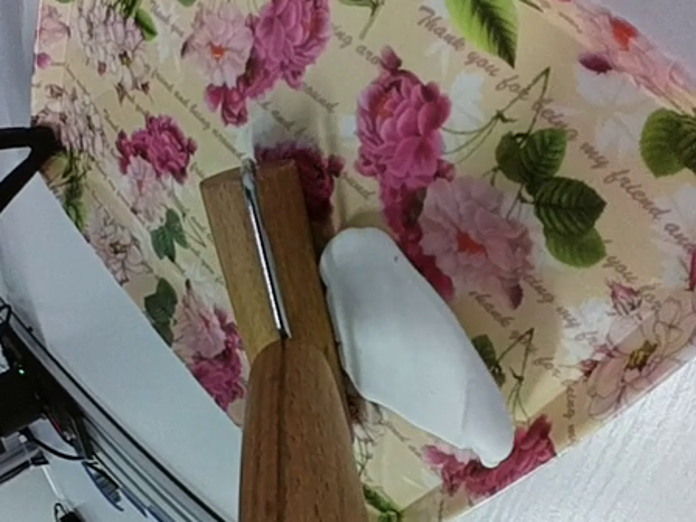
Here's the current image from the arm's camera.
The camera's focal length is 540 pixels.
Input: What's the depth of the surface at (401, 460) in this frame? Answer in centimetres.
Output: 19.0
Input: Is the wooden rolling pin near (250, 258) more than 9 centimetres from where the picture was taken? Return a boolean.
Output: True
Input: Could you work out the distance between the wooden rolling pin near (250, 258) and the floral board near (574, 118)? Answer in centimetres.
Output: 9.8
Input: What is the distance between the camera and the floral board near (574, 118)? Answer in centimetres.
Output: 11.4
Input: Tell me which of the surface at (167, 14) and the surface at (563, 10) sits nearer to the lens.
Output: surface at (563, 10)
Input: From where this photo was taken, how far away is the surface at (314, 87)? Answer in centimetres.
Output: 15.6
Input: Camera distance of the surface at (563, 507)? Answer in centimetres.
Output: 15.4
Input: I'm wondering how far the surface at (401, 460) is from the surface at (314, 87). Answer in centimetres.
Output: 13.4
